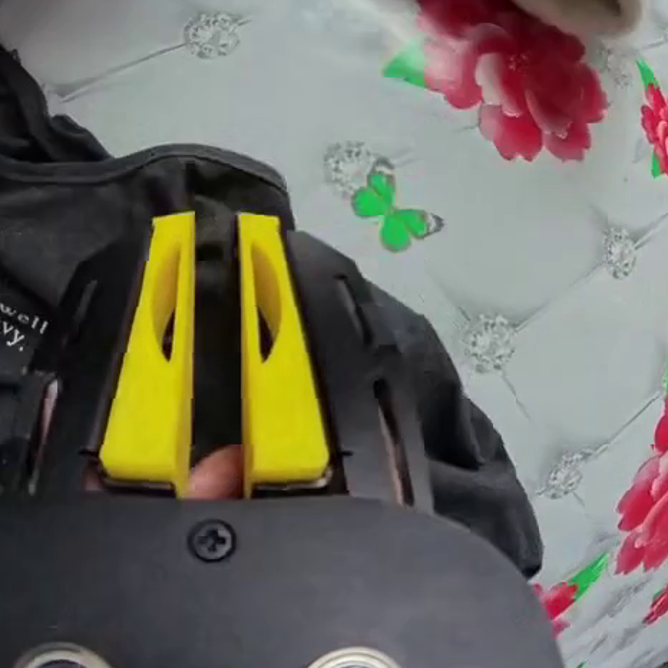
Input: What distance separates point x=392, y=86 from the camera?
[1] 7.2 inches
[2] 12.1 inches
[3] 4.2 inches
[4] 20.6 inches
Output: [1]
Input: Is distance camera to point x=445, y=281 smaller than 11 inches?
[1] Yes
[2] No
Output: [1]
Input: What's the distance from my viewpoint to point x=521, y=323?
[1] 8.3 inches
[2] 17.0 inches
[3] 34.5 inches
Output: [1]
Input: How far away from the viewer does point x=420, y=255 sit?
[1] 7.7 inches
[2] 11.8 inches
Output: [1]
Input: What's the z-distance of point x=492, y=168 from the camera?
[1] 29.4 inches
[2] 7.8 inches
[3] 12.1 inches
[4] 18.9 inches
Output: [2]
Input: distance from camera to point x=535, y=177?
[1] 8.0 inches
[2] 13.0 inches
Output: [1]
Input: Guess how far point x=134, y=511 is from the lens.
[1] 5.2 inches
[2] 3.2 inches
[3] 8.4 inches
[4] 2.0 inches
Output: [4]
